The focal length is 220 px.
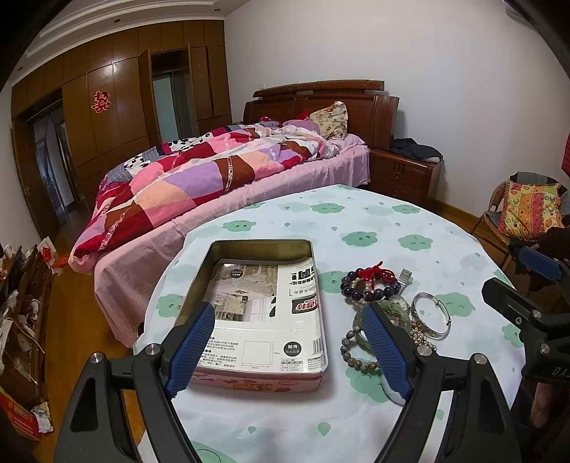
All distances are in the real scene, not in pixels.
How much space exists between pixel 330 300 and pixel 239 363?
0.454 feet

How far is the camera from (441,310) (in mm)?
232

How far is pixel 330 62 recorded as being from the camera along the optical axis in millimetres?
1590

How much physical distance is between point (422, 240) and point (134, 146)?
3.33 m

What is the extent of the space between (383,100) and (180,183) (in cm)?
161.7

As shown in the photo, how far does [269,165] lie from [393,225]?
0.86 m

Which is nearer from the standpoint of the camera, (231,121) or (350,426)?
(350,426)

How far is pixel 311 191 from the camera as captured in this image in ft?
1.75

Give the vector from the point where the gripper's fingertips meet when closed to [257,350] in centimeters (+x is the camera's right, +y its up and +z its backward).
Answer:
(-3.1, -7.8, -8.5)

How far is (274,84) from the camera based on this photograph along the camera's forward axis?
221.8cm

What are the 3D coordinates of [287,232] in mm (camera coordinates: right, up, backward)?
(1, 25, -403)

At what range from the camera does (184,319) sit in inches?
8.11

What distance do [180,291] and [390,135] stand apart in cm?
179.6

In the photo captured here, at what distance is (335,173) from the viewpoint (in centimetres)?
131.9

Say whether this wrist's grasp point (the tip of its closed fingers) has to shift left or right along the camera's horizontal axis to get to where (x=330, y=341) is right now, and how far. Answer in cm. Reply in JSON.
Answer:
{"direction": "right", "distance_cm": 4.8}

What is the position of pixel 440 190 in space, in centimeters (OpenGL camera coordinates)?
(132.4, 47.7, -152.2)

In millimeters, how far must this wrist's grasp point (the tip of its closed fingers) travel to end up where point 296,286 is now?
163

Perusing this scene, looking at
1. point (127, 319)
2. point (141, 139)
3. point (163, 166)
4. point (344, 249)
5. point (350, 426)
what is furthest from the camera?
point (141, 139)

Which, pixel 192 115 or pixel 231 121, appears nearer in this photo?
pixel 192 115

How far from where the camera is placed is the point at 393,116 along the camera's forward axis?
1.38 m

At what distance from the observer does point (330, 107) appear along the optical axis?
160.8 centimetres

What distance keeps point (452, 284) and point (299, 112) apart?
2195mm

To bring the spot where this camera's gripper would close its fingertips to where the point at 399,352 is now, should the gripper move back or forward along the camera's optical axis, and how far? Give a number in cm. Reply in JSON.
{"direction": "back", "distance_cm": 6.2}

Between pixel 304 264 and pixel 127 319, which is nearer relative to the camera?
pixel 304 264

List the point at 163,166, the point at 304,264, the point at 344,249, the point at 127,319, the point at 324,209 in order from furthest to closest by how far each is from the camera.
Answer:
the point at 163,166
the point at 127,319
the point at 324,209
the point at 344,249
the point at 304,264

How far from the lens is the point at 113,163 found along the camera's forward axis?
6.949 feet

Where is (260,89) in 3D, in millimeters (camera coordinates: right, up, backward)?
(-369, 2133, -2421)
